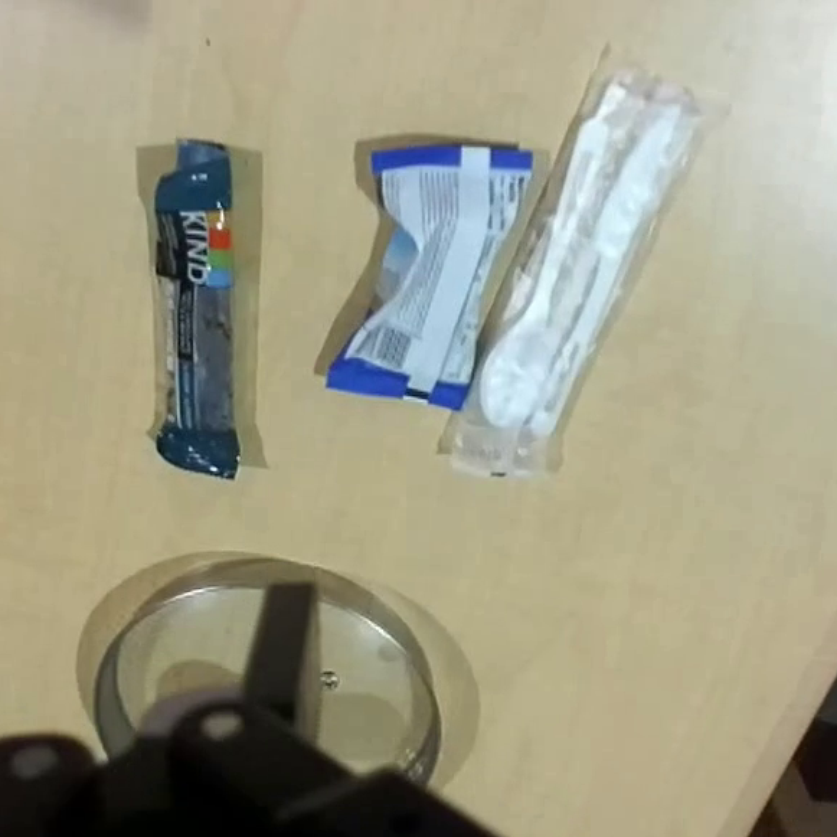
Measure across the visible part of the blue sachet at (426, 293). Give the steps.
True size ≈ 12.7 cm
Opposite edges: (406, 399), (456, 143)
Size in the image = √((456 - 406)² + (399 - 143)²) = 261 px
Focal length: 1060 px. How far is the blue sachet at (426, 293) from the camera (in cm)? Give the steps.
Distance = focal length · true size / size in the image = 1060 · 12.7 / 261 = 51.6 cm
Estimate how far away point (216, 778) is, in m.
0.106
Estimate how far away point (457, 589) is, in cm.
60.6
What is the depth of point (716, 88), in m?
0.462
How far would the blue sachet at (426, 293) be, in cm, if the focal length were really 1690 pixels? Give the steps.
Distance = focal length · true size / size in the image = 1690 · 12.7 / 261 = 82.2 cm
